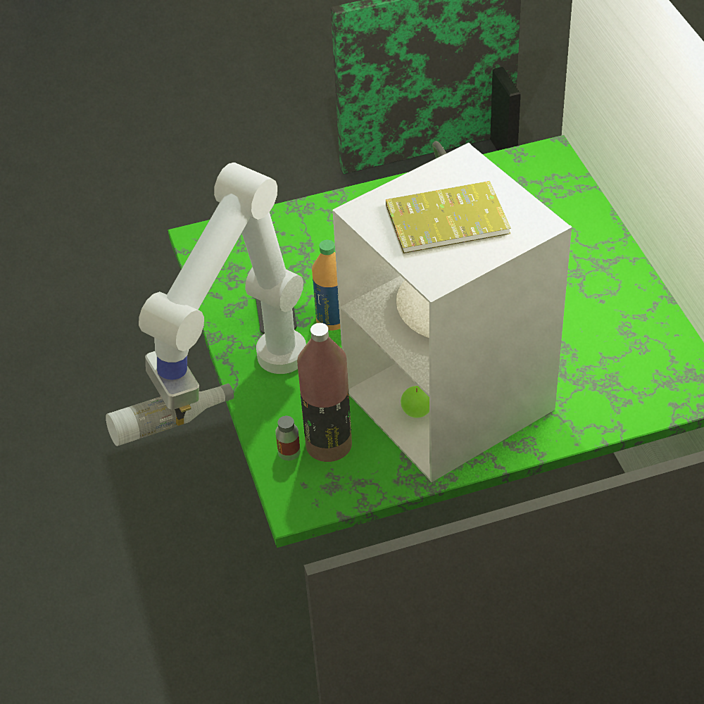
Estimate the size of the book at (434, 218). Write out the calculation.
Physical size ≈ 18.6 cm
Edge pixels: (394, 226), (500, 207)
Apparent size = √((500 - 394)² + (226 - 207)²) = 108 px
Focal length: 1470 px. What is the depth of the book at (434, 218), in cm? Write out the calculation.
Depth = focal length × physical size / apparent size = 1470 × 18.6 / 108 = 253.2 cm
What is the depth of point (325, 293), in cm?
290.6
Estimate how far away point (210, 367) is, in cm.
384.5
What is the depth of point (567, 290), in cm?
303.3
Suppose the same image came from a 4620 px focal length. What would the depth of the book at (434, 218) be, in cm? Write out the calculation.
Depth = focal length × physical size / apparent size = 4620 × 18.6 / 108 = 795.7 cm
